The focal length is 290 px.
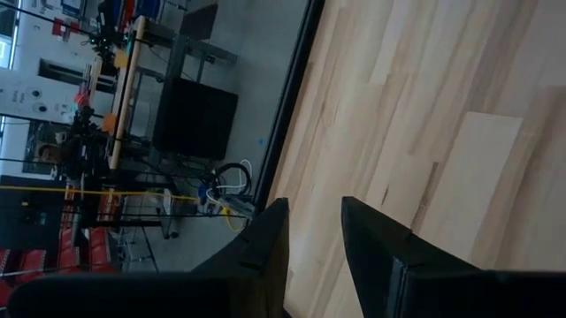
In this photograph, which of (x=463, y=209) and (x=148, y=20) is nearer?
(x=463, y=209)

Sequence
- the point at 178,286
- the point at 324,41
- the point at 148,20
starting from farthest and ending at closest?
the point at 148,20 → the point at 324,41 → the point at 178,286

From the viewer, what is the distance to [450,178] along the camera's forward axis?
0.836 ft

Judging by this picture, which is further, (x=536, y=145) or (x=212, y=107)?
(x=212, y=107)

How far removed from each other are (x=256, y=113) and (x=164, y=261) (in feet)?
7.63

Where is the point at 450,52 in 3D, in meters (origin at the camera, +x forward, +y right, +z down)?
(0.272, 0.159, -0.104)

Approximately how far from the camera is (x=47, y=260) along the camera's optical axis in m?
2.95

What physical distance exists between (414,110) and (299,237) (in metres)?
0.22

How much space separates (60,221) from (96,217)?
0.32 m

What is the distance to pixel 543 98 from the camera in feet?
0.69

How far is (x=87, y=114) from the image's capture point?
275.8 cm

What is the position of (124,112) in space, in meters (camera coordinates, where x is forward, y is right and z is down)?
(2.263, -1.277, -0.389)

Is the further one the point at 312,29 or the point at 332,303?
the point at 312,29

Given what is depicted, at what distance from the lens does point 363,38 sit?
361 mm

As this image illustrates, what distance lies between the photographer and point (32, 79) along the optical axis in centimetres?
392.9

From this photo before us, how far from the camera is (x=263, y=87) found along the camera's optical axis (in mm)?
2219

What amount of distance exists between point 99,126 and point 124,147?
0.59 meters

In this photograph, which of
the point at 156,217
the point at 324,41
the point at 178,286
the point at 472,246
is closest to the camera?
the point at 178,286

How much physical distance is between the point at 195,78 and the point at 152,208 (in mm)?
1728

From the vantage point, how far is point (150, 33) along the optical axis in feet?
7.37

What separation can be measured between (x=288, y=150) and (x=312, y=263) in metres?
0.17

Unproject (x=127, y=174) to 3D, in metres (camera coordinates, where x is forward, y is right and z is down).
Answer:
(2.822, -1.557, 0.129)

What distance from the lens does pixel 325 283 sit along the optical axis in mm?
352
